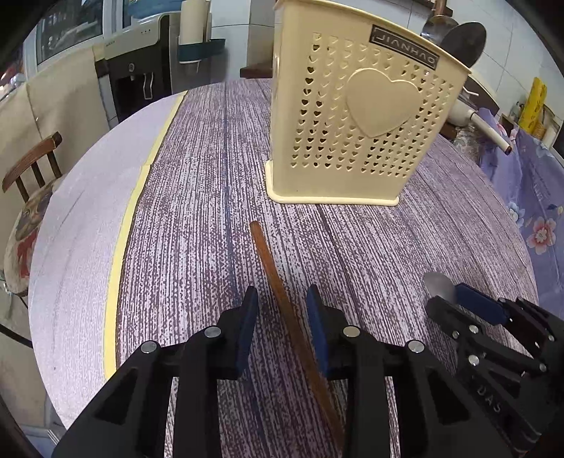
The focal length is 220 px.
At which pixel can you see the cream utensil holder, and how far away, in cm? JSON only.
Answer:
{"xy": [352, 123], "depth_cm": 12.4}

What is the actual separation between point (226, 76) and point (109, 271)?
2.834ft

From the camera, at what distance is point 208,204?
0.563 ft

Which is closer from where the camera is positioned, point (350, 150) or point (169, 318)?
point (169, 318)

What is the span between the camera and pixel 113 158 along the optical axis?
0.674ft

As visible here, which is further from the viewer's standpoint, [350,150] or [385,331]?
[350,150]

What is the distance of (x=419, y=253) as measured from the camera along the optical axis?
0.538ft

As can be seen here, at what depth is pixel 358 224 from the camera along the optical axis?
0.575 ft

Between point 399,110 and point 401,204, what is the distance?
0.365ft

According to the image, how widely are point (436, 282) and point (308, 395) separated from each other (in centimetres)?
13.6

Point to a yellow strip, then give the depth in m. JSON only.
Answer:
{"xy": [134, 197], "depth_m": 0.169}

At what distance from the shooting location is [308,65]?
0.294 feet

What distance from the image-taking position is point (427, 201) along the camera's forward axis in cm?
21.0

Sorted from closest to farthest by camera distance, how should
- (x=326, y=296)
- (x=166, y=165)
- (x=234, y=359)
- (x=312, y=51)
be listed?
(x=234, y=359)
(x=312, y=51)
(x=326, y=296)
(x=166, y=165)

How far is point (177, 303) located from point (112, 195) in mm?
145

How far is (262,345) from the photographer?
0.113m

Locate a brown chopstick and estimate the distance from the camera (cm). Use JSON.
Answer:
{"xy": [278, 285], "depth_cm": 13.6}

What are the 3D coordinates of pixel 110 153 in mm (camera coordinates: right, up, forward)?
(-239, 115, 212)

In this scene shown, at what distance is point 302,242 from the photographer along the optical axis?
6.23 inches

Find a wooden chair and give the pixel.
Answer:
(31,165)

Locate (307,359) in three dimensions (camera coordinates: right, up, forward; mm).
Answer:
(15, -71, 110)

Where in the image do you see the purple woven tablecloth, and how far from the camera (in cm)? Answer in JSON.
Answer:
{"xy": [197, 211], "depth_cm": 16.5}
